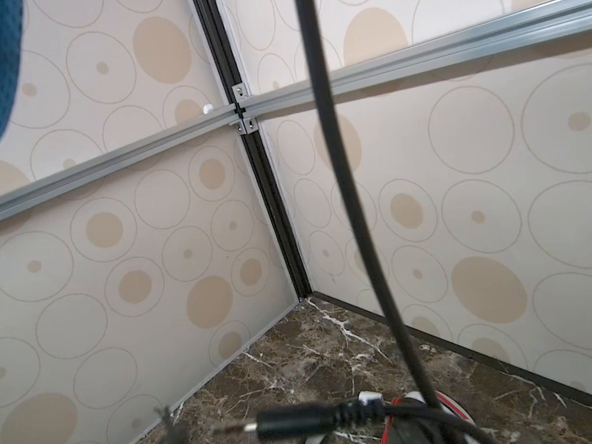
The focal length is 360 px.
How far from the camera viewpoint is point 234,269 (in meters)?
0.79

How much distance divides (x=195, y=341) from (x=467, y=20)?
68.2 cm

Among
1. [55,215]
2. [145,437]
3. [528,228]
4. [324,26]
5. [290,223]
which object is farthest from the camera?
[290,223]

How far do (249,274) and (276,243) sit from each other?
94mm

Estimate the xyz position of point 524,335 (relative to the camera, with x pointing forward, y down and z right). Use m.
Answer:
(0.518, 0.151, 0.323)

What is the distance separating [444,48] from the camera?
1.308 feet

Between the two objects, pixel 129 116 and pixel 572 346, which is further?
pixel 129 116

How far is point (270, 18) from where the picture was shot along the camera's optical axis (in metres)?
0.61

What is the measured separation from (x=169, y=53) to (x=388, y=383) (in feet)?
2.13

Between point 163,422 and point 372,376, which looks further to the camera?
point 163,422

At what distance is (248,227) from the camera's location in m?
0.81

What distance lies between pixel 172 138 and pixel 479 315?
58.0 centimetres

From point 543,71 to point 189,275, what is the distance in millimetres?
631

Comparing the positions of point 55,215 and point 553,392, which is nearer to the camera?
point 553,392

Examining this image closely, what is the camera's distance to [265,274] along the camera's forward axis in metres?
0.84

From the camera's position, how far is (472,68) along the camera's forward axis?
0.42m

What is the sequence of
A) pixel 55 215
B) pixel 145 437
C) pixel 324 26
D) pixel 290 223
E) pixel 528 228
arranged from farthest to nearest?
pixel 290 223, pixel 145 437, pixel 55 215, pixel 324 26, pixel 528 228

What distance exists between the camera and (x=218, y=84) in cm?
73.3

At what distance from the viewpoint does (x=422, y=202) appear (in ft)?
1.81

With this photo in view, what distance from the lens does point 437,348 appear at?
23.28 inches

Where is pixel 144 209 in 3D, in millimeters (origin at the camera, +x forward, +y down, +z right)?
(662, -21, -277)

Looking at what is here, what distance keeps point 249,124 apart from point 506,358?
0.59m

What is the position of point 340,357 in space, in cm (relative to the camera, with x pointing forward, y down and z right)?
(64.1, 22.5, 7.8)
